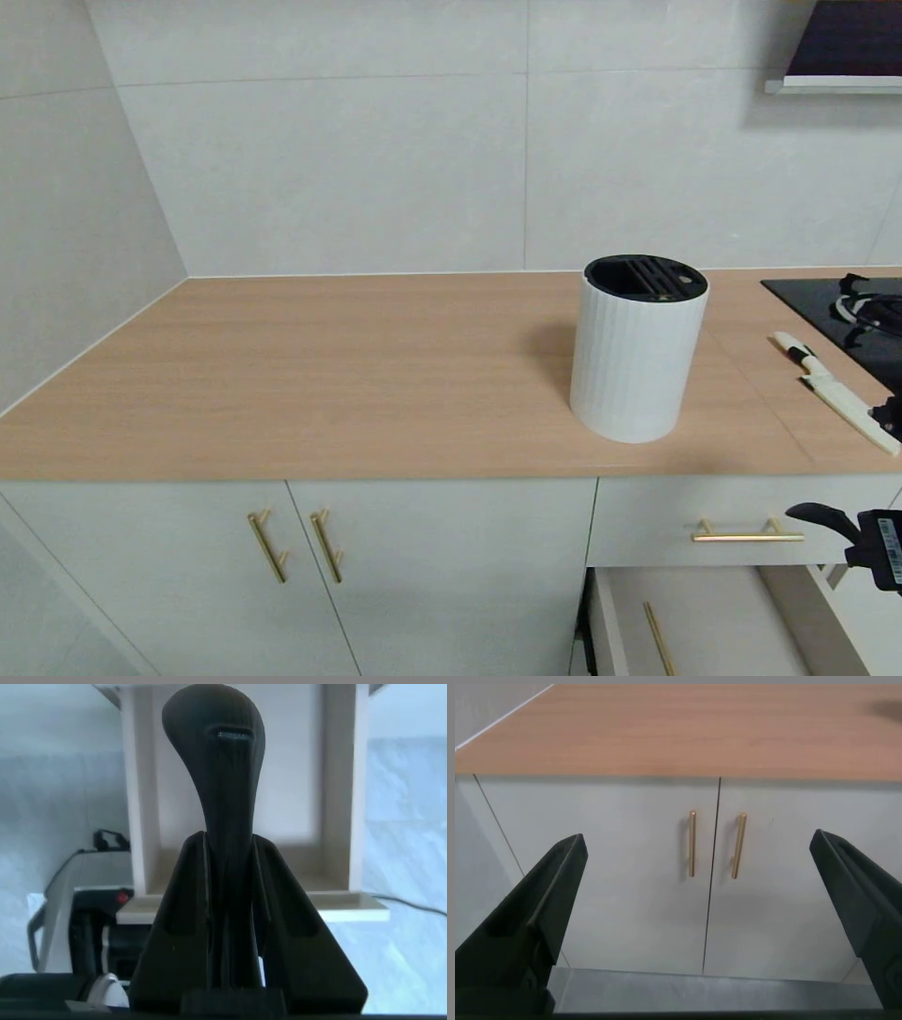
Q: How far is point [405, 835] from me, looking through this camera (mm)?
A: 1014 mm
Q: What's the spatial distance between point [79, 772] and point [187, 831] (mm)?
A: 472 mm
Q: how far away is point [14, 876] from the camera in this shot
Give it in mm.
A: 965 mm
